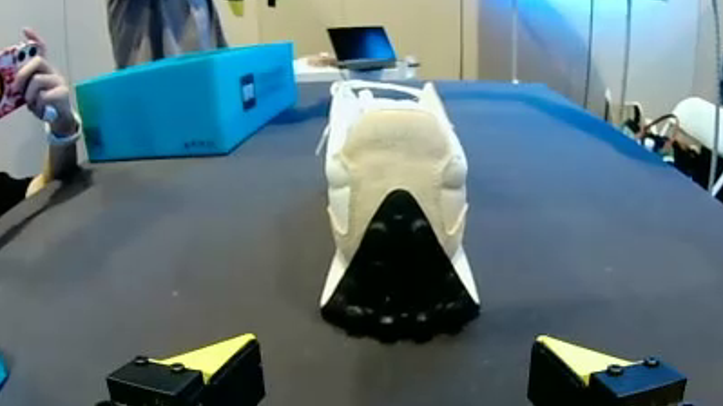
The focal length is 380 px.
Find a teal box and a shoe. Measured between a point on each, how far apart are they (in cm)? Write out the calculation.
Teal box: at (198, 102), depth ≈ 46.4 cm
Shoe: at (399, 283), depth ≈ 18.9 cm
Difference across the image ≈ 32.5 cm
Depth difference = 46.4 - 18.9 = 27.5 cm
Straight-line distance = sqrt(difference across the image^2 + depth difference^2) = sqrt(32.5^2 + 27.5^2) = 42.6 cm
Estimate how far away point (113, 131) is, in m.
0.480
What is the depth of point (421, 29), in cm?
230.0
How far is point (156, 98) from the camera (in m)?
0.459
